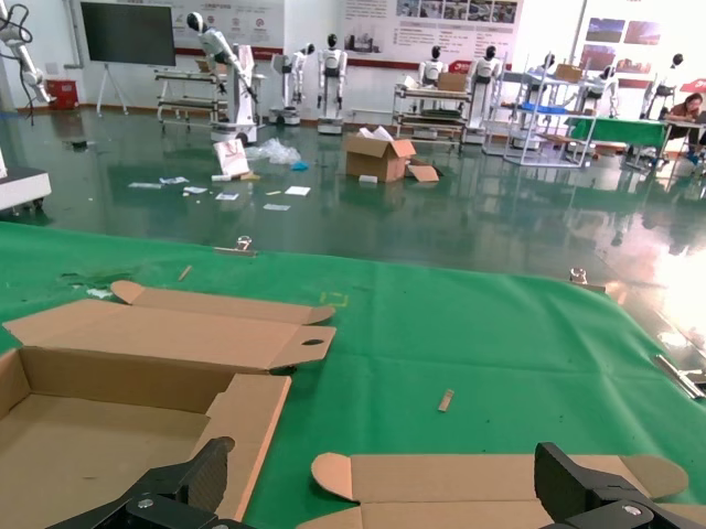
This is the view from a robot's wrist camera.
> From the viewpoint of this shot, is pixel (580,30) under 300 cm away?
no
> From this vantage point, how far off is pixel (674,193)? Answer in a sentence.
It's about 442 cm away.
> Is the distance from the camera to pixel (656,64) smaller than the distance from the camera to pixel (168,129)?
yes
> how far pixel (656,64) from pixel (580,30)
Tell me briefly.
Approximately 94 cm.
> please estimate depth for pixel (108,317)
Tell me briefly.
Maybe 49 cm.
